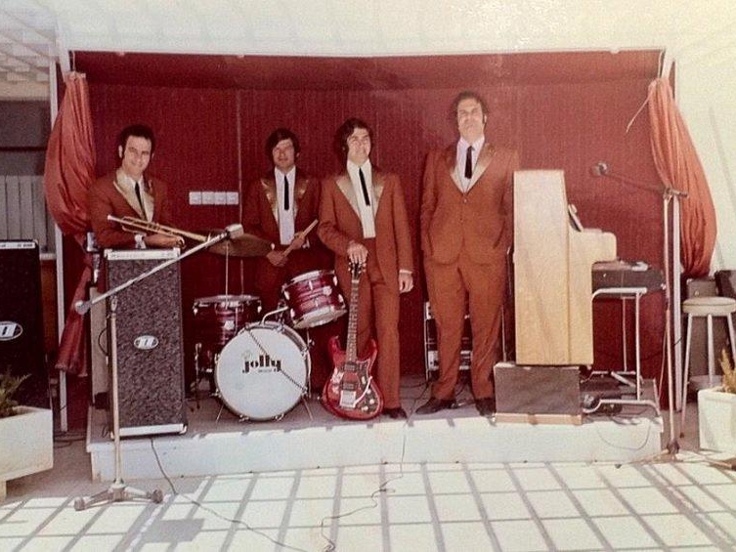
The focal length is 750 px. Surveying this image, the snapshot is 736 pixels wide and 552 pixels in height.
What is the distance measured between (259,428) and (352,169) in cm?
159

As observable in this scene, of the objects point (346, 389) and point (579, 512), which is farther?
point (346, 389)

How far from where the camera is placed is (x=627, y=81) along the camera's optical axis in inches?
205

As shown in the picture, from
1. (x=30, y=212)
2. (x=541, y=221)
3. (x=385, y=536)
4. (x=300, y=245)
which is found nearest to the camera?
(x=385, y=536)

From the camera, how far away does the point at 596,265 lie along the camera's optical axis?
4.16 meters

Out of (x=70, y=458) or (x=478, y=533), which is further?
(x=70, y=458)

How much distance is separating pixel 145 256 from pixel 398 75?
227 centimetres

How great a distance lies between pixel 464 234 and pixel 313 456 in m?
1.52

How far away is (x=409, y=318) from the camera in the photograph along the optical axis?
19.3 feet

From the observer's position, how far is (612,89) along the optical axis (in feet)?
17.4

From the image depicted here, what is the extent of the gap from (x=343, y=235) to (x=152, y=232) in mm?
1093

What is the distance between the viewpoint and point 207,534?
10.6 feet

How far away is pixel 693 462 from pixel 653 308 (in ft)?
5.26

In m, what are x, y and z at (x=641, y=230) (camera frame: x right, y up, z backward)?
(1.97, 0.33, -5.38)

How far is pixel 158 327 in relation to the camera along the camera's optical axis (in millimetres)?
4024

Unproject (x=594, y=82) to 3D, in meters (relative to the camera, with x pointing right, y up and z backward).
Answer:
(1.61, 1.37, -5.30)

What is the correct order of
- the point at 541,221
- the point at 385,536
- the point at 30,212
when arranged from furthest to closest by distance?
the point at 30,212 → the point at 541,221 → the point at 385,536

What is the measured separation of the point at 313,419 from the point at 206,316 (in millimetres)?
871

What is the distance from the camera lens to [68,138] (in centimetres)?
488

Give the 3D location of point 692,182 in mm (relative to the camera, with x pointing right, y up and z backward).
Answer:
(2190, 633, -5033)

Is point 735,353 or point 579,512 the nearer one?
point 579,512

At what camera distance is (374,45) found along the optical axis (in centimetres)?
463

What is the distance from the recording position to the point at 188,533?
325cm
